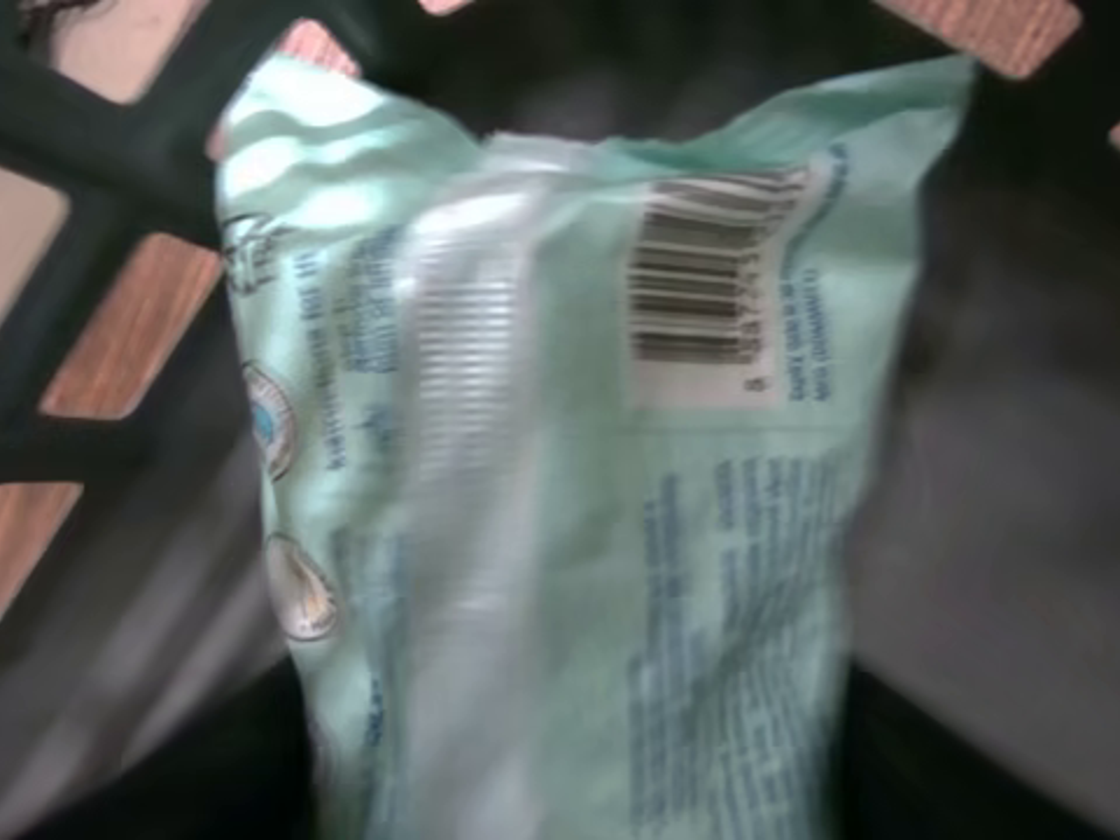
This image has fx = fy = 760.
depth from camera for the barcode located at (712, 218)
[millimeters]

81 mm

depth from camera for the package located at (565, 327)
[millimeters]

77 mm

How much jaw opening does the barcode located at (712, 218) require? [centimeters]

1.4 cm

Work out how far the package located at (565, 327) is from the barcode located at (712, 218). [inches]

0.8 in

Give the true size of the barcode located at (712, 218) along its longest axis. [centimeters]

2.1 cm

